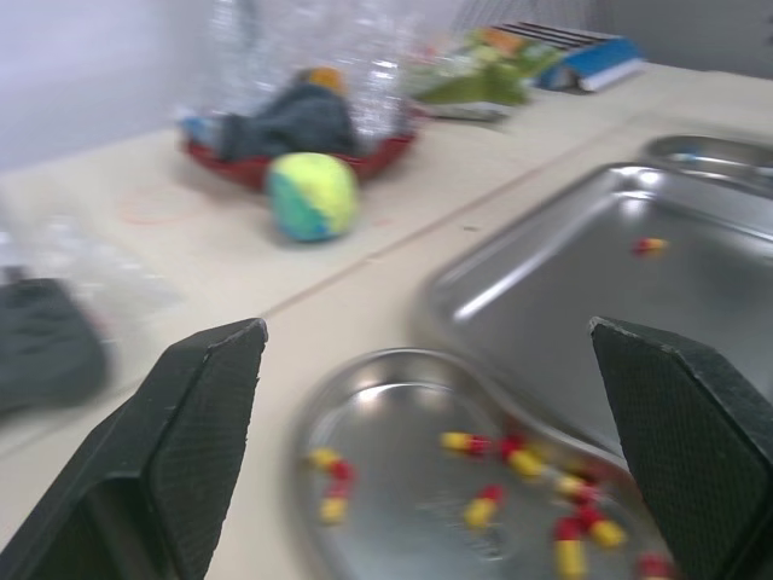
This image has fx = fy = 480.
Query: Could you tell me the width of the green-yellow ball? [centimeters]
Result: Approximately 6.5 centimeters
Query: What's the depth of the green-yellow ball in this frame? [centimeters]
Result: Approximately 34.5 centimeters
